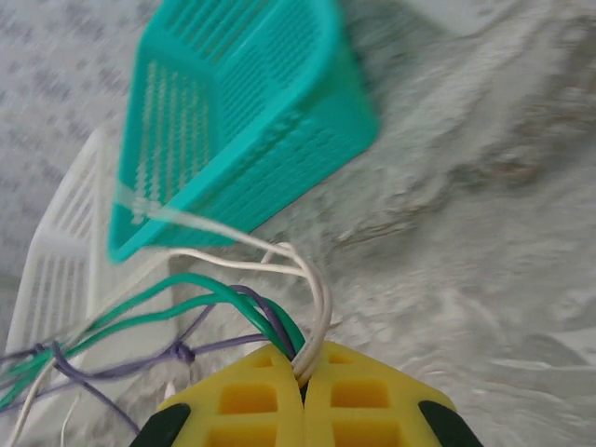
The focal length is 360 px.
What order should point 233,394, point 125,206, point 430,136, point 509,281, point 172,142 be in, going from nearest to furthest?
point 233,394 → point 509,281 → point 430,136 → point 125,206 → point 172,142

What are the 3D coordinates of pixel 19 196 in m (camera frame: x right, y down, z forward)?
(-0.519, -0.052, 0.666)

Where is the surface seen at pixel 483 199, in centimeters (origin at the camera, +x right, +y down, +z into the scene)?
(10.5, -1.4, 20.6)

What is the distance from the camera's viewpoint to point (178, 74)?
0.47m

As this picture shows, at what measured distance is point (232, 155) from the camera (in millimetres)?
208

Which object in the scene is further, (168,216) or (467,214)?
(168,216)

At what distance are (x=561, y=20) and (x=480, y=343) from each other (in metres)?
0.19

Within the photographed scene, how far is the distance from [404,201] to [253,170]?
0.10 m

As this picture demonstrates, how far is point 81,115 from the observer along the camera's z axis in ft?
1.88

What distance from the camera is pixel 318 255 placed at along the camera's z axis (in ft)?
0.93

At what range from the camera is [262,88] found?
414 mm

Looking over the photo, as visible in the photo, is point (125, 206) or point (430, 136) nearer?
point (430, 136)

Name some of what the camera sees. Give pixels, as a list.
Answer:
- cables (321, 303)

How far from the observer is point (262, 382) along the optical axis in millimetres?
72

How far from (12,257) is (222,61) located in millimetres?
673

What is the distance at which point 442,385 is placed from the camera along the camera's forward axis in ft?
0.63

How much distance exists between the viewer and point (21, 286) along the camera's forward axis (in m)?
0.52

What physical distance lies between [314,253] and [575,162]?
0.571 ft
